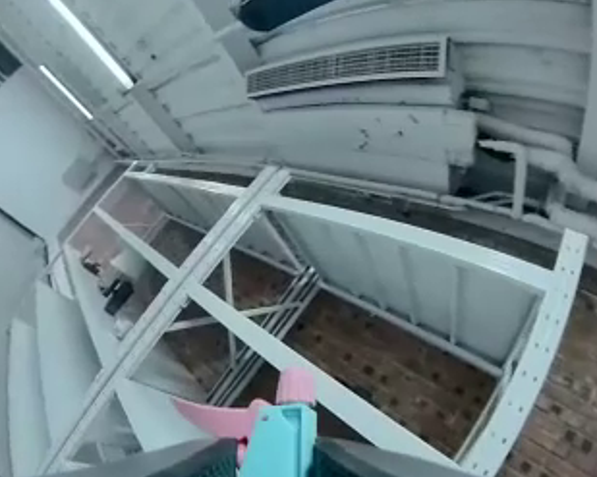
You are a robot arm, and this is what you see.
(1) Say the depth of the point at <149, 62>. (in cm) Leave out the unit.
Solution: 286.8
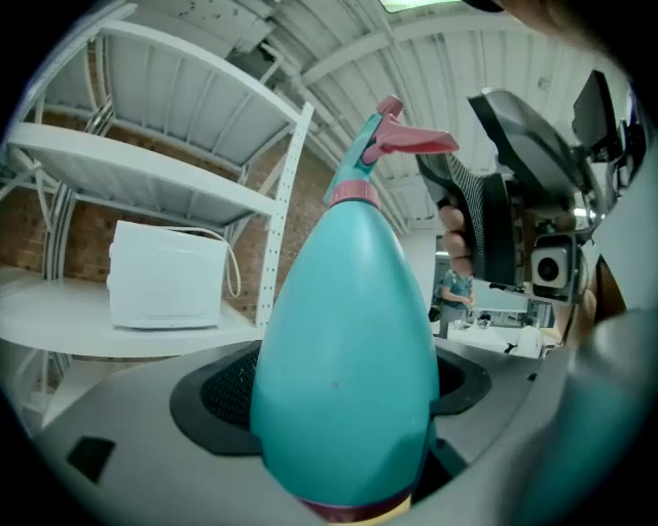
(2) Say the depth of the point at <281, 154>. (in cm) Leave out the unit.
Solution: 121.6
